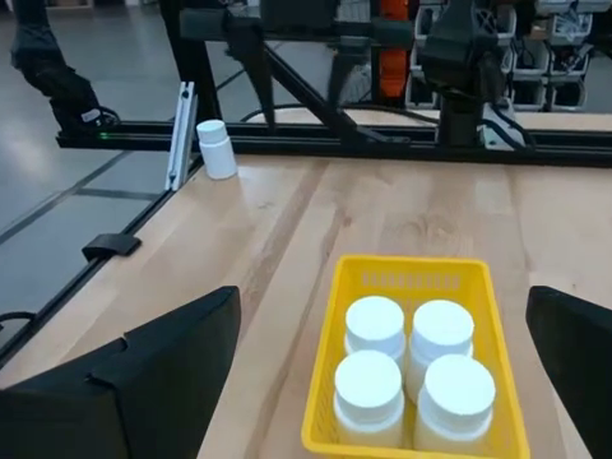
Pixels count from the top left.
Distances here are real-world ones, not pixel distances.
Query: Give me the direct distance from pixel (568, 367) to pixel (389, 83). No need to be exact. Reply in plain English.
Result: The distance separating pixel (568, 367) and pixel (389, 83) is roughly 258 cm.
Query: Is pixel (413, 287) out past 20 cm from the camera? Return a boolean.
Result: true
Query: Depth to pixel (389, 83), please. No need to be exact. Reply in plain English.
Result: The camera is separated from pixel (389, 83) by 246 cm.
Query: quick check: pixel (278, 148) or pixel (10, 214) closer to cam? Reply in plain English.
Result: For pixel (278, 148) versus pixel (10, 214), closer to the camera is pixel (278, 148).
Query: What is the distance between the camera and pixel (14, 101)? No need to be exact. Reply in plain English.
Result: Pixel (14, 101) sits 370 cm from the camera.
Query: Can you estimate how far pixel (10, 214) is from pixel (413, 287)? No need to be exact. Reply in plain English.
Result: Measured in 3D, the distance from pixel (413, 287) to pixel (10, 214) is 245 cm.
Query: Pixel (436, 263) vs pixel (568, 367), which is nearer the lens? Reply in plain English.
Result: From the camera's viewpoint, the closer of pixel (436, 263) and pixel (568, 367) is pixel (568, 367).
